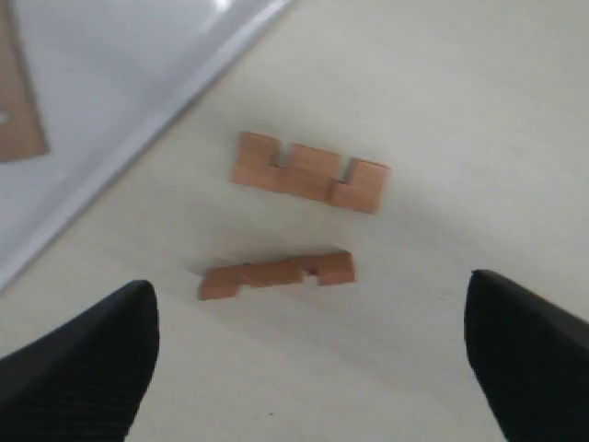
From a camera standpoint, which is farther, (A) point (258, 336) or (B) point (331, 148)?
(A) point (258, 336)

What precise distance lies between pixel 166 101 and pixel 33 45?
67 millimetres

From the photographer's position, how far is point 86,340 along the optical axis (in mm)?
85

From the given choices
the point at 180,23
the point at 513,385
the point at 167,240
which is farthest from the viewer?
the point at 167,240

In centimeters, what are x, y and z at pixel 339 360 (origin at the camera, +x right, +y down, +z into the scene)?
(2.5, 8.6, 24.8)

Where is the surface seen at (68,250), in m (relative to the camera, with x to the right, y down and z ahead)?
(-0.114, 0.025, 0.232)

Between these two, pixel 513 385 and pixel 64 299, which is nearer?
pixel 513 385

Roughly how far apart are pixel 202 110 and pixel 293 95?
0.044m

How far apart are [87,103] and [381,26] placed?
141 millimetres

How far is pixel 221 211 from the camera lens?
22.7cm

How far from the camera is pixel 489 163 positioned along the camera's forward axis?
221 mm

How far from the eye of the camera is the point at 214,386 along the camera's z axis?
250 millimetres

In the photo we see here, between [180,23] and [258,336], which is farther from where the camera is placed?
[258,336]

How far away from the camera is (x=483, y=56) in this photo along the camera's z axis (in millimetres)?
210

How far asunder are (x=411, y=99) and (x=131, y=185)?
14.2 centimetres

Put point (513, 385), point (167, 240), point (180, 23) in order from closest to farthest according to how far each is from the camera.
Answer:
point (513, 385)
point (180, 23)
point (167, 240)

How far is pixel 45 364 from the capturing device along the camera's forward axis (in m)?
0.076

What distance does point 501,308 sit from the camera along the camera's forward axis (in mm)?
94

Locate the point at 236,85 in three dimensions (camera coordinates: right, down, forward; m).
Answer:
(-0.027, -0.055, 0.214)

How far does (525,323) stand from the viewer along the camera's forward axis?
8.7 centimetres

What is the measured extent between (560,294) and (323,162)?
0.144 meters

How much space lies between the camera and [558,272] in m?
0.236

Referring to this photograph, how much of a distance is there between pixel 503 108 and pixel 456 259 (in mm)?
77
